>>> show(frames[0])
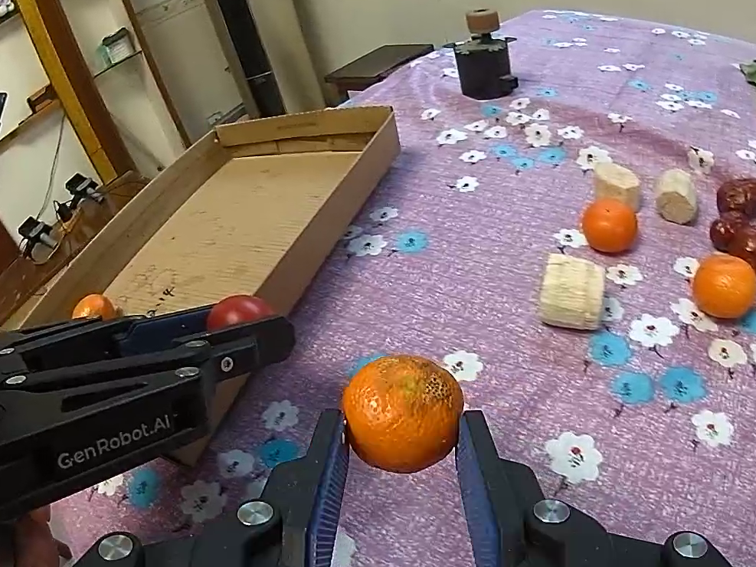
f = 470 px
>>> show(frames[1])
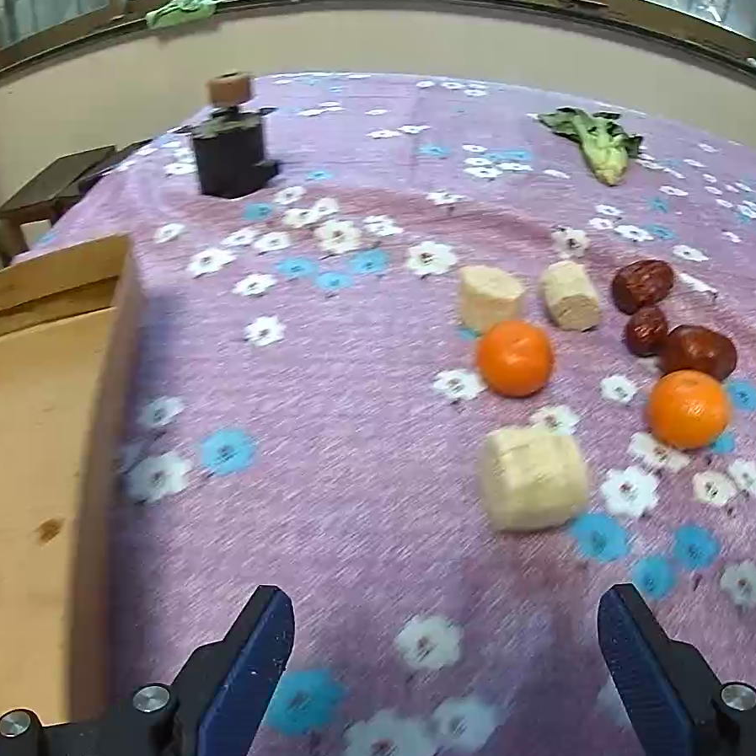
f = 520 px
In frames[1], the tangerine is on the right.
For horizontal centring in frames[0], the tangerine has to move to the left.
